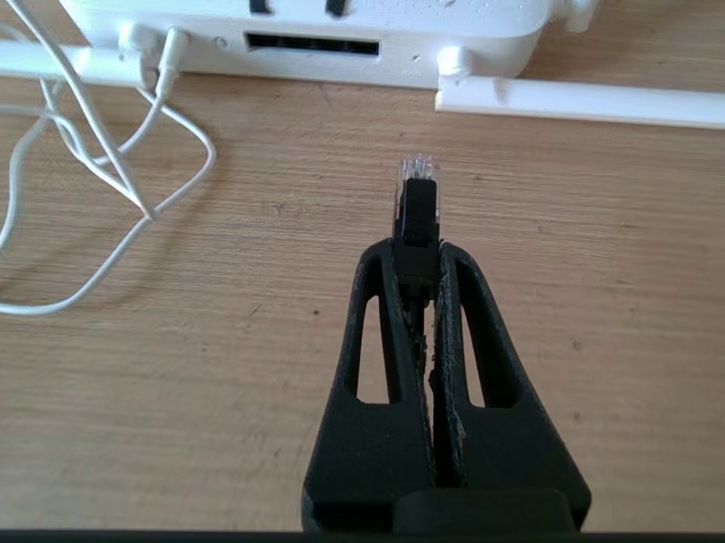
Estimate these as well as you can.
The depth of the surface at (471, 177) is 210 mm.
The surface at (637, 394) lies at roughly 182 mm from the camera.
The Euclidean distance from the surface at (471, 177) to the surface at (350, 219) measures 55 mm.
